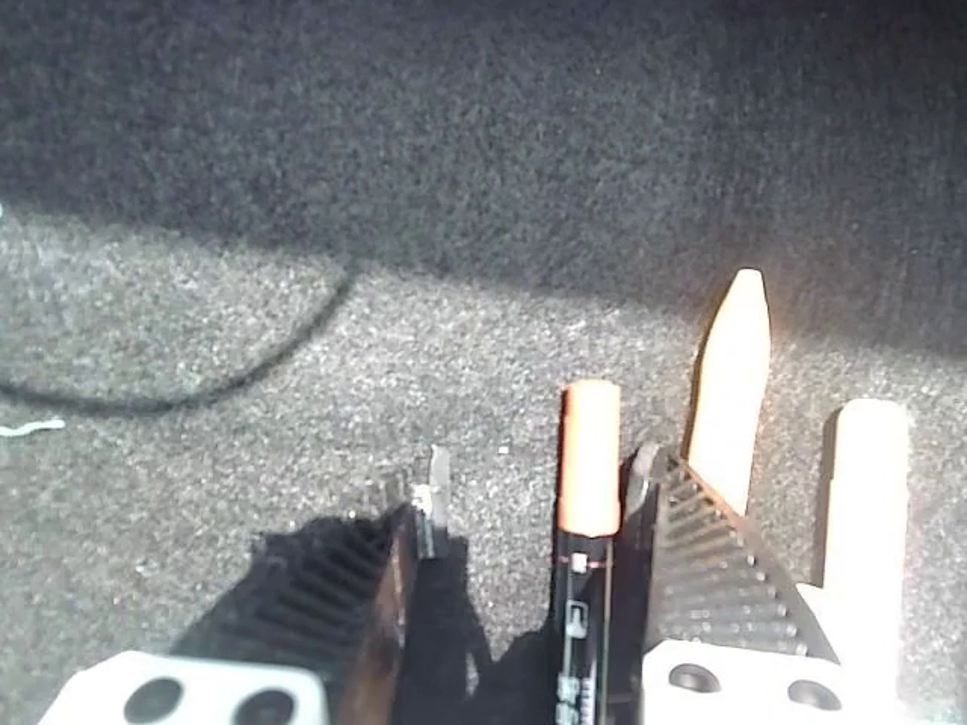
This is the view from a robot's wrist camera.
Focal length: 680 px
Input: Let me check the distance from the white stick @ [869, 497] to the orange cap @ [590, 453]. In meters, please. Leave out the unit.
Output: 0.056
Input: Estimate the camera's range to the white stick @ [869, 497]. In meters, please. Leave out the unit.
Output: 0.128
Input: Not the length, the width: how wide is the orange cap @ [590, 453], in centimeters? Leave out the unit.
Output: 1.0
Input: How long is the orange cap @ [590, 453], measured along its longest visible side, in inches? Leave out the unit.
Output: 1.1
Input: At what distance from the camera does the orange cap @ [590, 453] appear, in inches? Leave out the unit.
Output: 4.6
